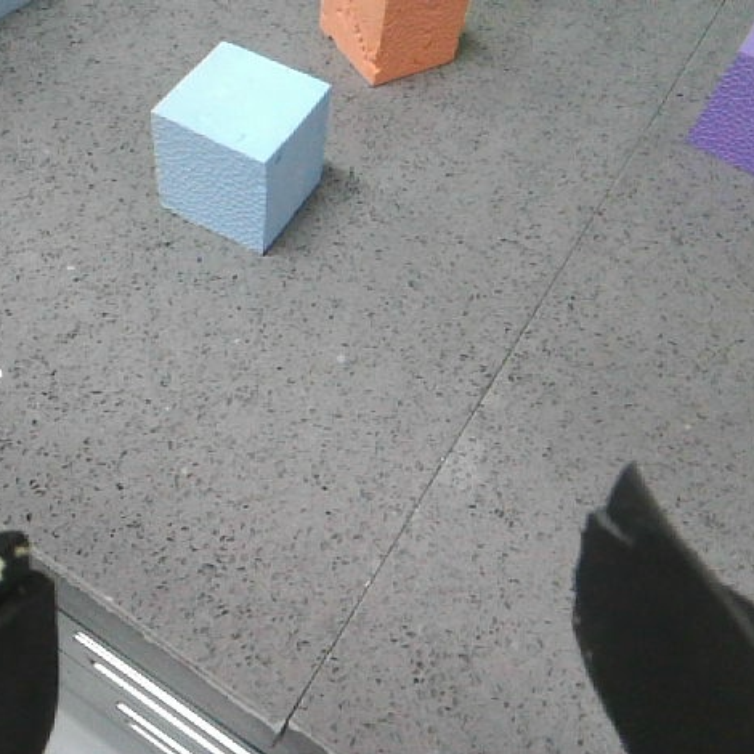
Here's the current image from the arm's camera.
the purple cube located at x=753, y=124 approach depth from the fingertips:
0.347 m
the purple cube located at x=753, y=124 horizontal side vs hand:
Right
